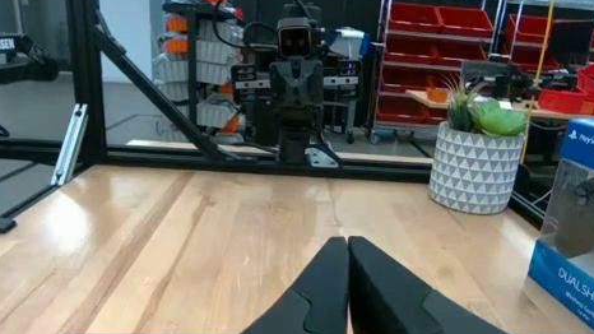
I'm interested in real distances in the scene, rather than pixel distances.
Estimate the distance that separates the spot at [193, 23] and the spot at [3, 166]. Answer: Approx. 209 cm.
Estimate the distance that separates the spot at [75, 103] and the spot at [422, 134]. Answer: Approx. 375 cm.
Estimate the distance that separates the spot at [120, 23] and the spot at [369, 40]. Answer: Approx. 265 cm.
nearer the camera? the spot at [3, 166] or the spot at [532, 82] Answer: The spot at [3, 166].
How far does the camera sit from the spot at [193, 23]? Answer: Approx. 262 cm.
In terms of distance to the camera, which is greater: the spot at [422, 134] or the spot at [75, 103]? Answer: The spot at [422, 134].
Find the depth of the spot at [369, 40]. Answer: Approx. 411 cm.
How far does the spot at [120, 23] lie from the point of view of this shot? Answer: Approx. 449 cm.
